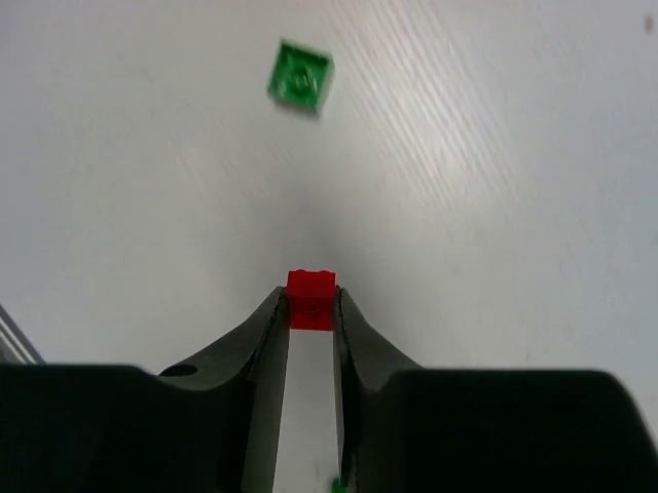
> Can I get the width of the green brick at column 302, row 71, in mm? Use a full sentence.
The green brick at column 302, row 71 is approximately 34 mm in width.
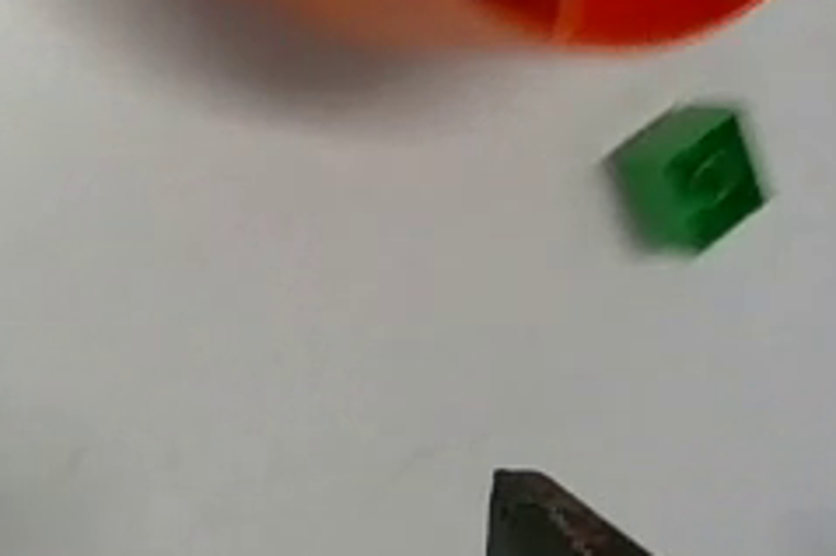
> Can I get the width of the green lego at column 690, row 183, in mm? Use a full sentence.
The green lego at column 690, row 183 is approximately 39 mm in width.
